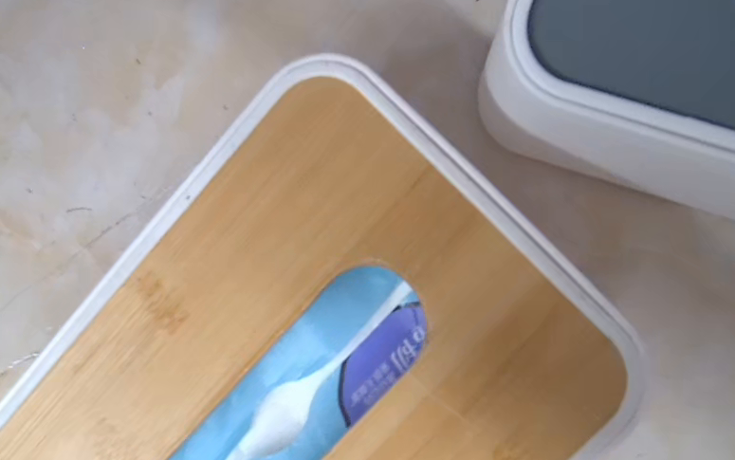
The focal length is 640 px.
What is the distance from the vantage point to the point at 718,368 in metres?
0.23

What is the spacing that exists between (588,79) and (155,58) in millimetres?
150

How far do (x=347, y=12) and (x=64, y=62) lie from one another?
4.30 inches

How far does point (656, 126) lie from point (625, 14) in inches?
1.04

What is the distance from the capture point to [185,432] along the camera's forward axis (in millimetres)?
169

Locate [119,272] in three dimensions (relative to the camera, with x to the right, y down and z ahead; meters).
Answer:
(-0.072, 0.011, 0.174)

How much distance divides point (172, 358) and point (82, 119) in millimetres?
115

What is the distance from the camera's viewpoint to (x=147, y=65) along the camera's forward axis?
0.790 ft

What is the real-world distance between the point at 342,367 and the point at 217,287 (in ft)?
0.13

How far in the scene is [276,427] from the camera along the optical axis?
0.554ft

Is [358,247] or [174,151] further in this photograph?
[174,151]

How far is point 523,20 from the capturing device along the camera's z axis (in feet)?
0.58

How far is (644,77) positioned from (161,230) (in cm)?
12.7

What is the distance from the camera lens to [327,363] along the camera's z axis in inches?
6.70

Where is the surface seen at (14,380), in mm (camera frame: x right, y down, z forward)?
(-142, 56, 230)

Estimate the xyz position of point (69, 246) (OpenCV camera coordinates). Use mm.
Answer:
(-117, 5, 235)

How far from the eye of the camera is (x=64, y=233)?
0.23m

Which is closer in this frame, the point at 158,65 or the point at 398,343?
the point at 398,343

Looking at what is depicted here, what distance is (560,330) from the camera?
0.17 m

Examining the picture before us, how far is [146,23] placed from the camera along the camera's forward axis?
24.2 centimetres

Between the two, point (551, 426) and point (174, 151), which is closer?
point (551, 426)
